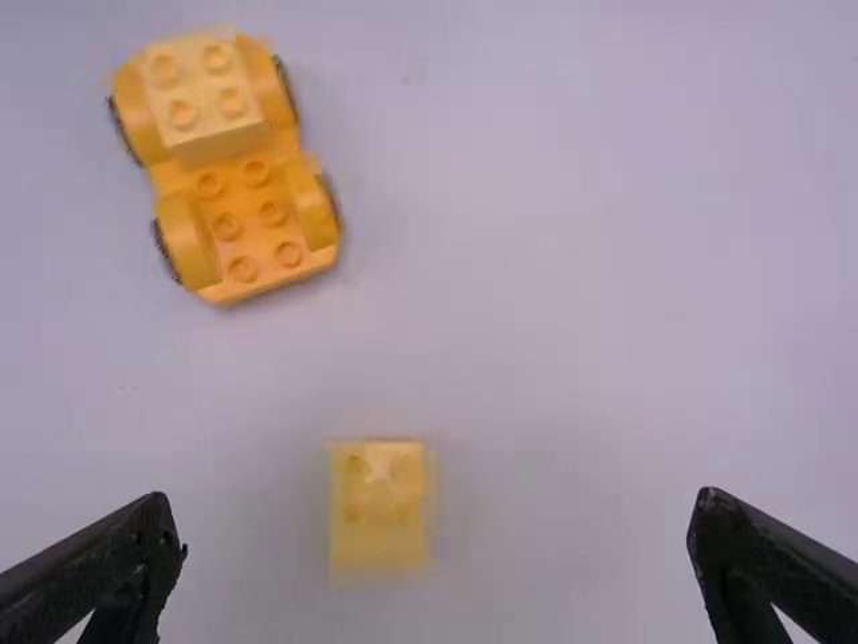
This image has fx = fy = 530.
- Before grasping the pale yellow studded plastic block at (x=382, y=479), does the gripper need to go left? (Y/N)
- Y.
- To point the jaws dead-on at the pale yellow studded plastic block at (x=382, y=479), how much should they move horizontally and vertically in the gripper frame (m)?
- Move the gripper 0.017 metres to the left and 0.052 metres down.
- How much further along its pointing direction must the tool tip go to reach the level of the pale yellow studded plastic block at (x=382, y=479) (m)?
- 0.068 metres along the approach axis.
